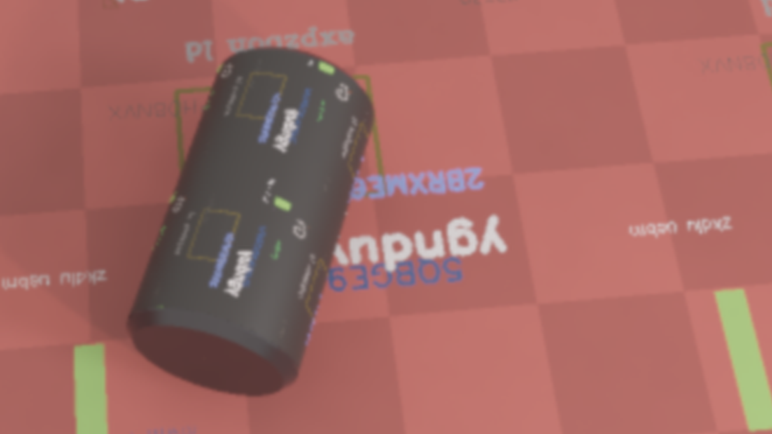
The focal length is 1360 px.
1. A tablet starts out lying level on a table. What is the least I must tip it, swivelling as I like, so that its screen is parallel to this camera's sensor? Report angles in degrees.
28°
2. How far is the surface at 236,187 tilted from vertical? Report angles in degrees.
81°
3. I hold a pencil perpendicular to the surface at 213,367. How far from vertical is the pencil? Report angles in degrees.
90°
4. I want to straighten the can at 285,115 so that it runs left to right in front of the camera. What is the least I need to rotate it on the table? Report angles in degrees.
76°
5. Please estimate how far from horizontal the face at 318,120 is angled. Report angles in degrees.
29°
